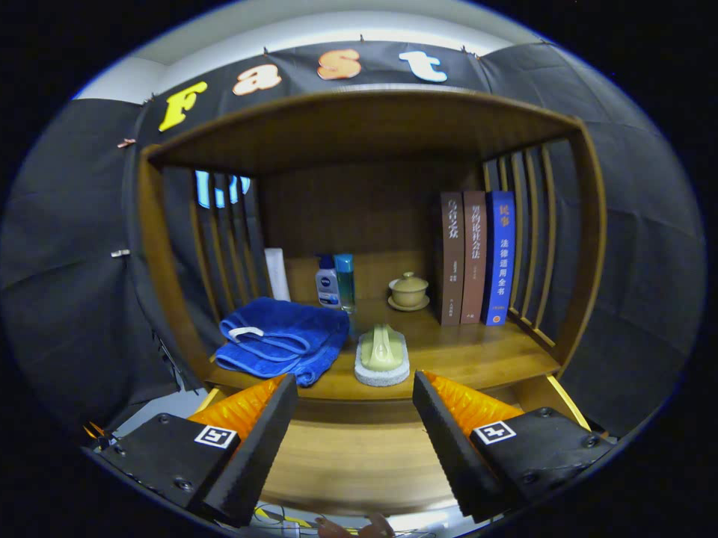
Which is nearer in depth, the open drawer at pixel <357, 456> or the surface at <198, 226>? Answer: The open drawer at pixel <357, 456>.
I need to know which of the surface at <523, 174> and the surface at <374, 187> is farther from the camera. Answer: The surface at <374, 187>.
the countertop at pixel <469, 351> further than 22cm from cam Answer: Yes.
